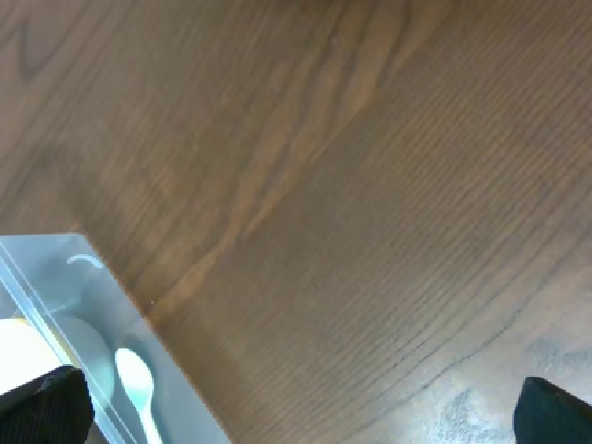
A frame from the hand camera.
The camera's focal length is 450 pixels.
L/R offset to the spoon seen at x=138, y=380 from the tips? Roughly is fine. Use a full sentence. In the left-right direction, the spoon seen at x=138, y=380 is displaced from the claw by 14 cm left.
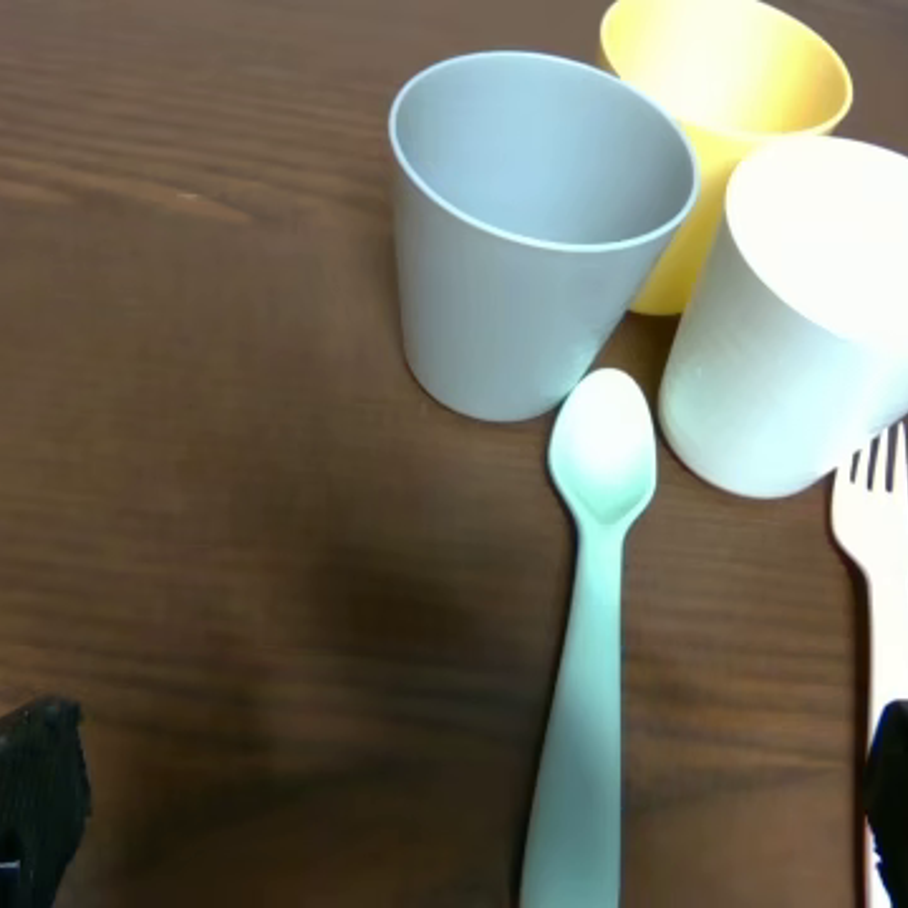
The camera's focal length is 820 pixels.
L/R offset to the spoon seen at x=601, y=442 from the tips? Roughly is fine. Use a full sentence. In the left-right direction, the spoon seen at x=601, y=442 is displaced from the claw by 4 cm right.
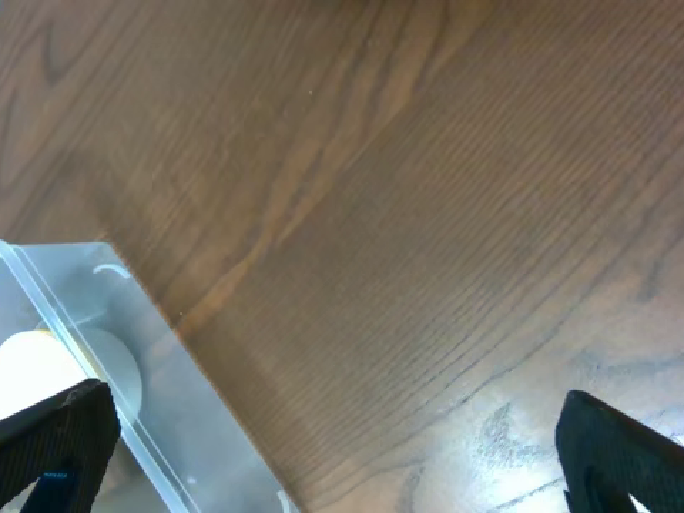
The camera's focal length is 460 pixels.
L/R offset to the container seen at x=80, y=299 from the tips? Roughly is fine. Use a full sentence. In the left-right direction, the container seen at x=80, y=299 is displaced from the claw by 22 cm left.
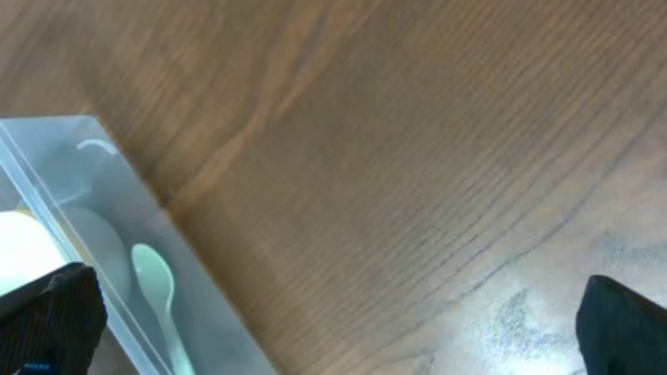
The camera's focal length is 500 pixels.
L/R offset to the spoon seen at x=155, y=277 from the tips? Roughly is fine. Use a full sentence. In the left-right direction, the spoon seen at x=155, y=277 is displaced from the claw by 14 cm left.
